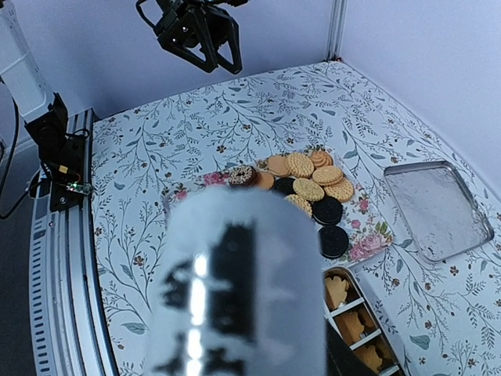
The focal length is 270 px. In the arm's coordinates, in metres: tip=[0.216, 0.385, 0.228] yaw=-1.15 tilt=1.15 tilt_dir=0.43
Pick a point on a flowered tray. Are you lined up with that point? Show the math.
Flowered tray: pixel (369, 233)
Where the gripper would land if lowered vertically: (258, 358)
Offset right in the picture ~ 0.164 m
Offset up in the picture ~ 0.157 m
Picture right, in the arm's axes = (cos(yaw), sin(yaw)) = (cos(-1.15), sin(-1.15)) = (0.408, -0.913)
Picture up, in the arm's axes = (-sin(yaw), cos(yaw)) = (0.913, 0.408)
Move = offset right * picture right + offset up * picture up = 0.164 * (0.408, -0.913) + 0.157 * (0.913, 0.408) = (0.210, -0.086) m
Goal = tip + move = (0.216, 0.385) + (0.210, -0.086) = (0.426, 0.299) m
Length of the move = sqrt(0.210**2 + (-0.086)**2) = 0.227 m
Lined up (within 0.02 m)? 0.227 >= 0.02, so no
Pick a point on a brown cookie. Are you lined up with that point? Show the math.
Brown cookie: pixel (300, 164)
Where the gripper would land if lowered vertically: (258, 358)
Offset right in the picture ~ 0.073 m
Offset up in the picture ~ 0.273 m
Picture right, in the arm's axes = (cos(yaw), sin(yaw)) = (cos(-1.15), sin(-1.15)) = (0.408, -0.913)
Picture up, in the arm's axes = (-sin(yaw), cos(yaw)) = (0.913, 0.408)
Move = offset right * picture right + offset up * picture up = 0.073 * (0.408, -0.913) + 0.273 * (0.913, 0.408) = (0.279, 0.045) m
Goal = tip + move = (0.216, 0.385) + (0.279, 0.045) = (0.495, 0.430) m
Length of the move = sqrt(0.279**2 + 0.045**2) = 0.283 m
Lined up (within 0.02 m)? 0.283 >= 0.02, so no
